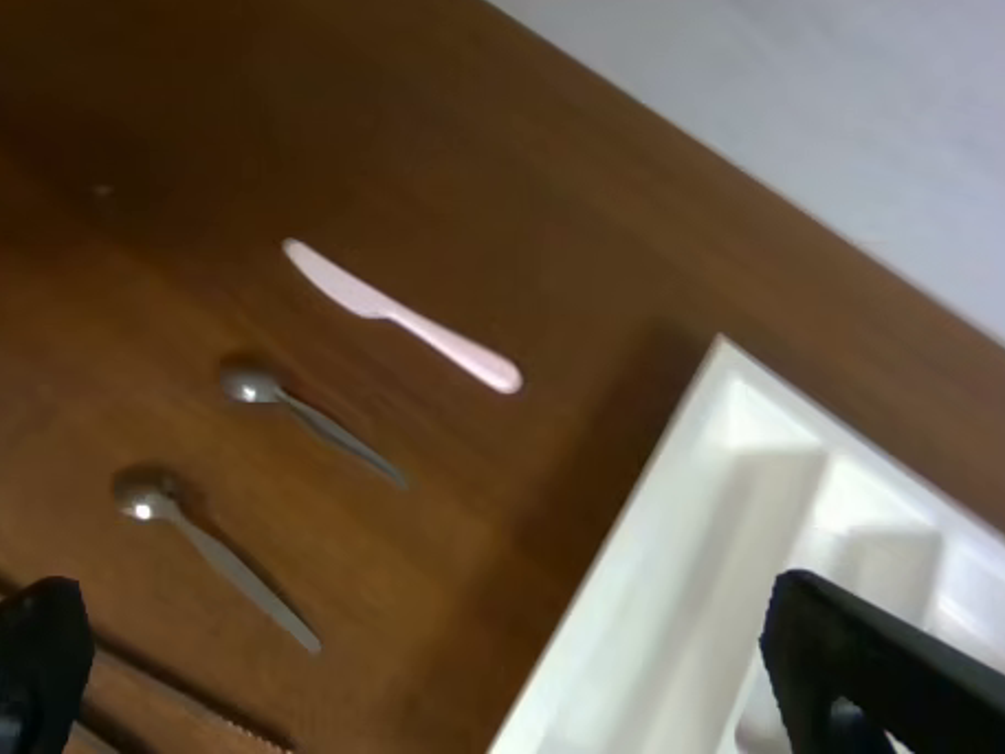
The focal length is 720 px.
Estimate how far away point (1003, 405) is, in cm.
56.1
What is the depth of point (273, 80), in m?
0.529
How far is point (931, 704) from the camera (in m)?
0.065
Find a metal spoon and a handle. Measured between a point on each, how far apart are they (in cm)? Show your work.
Metal spoon: at (251, 387), depth ~ 40.5 cm
Handle: at (478, 359), depth ~ 45.3 cm
Offset in the image plane ~ 13.2 cm
Depth offset = 45.3 - 40.5 = 4.8 cm
Total distance = sqrt(offset in the image plane**2 + depth offset**2) = sqrt(13.2**2 + 4.8**2) = 14.0 cm
